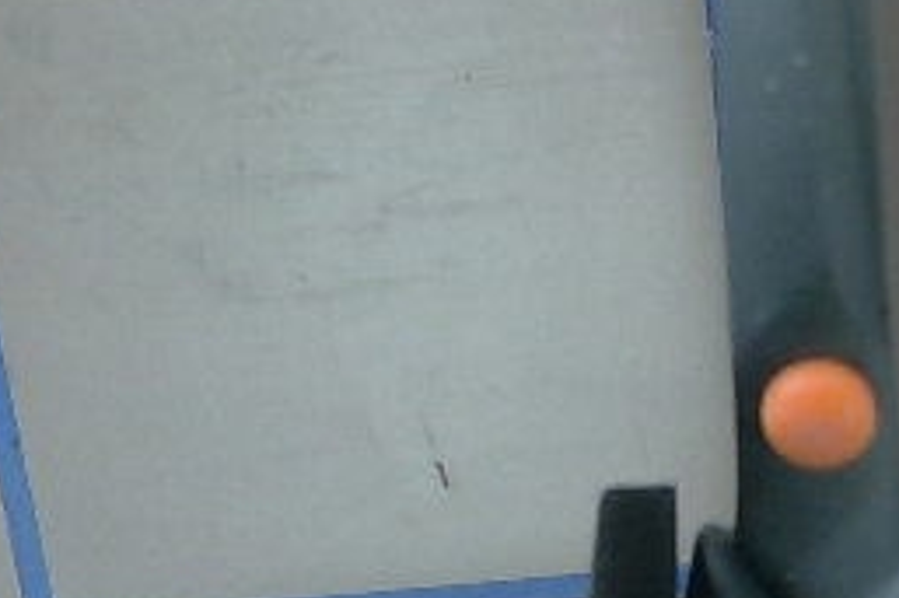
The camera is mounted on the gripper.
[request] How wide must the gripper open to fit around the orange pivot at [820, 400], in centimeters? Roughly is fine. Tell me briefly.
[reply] To grasp the orange pivot at [820, 400], the gripper must open about 1 cm.
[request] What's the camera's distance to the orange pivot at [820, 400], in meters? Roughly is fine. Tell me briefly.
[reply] The orange pivot at [820, 400] appears at a camera distance of 0.14 m.
